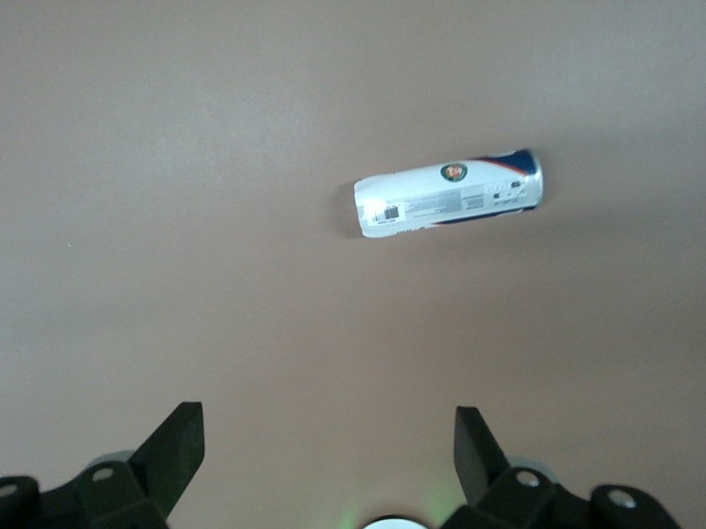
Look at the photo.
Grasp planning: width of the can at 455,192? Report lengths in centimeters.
6.9
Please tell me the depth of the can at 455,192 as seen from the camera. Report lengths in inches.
19.2
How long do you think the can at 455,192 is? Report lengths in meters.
0.212
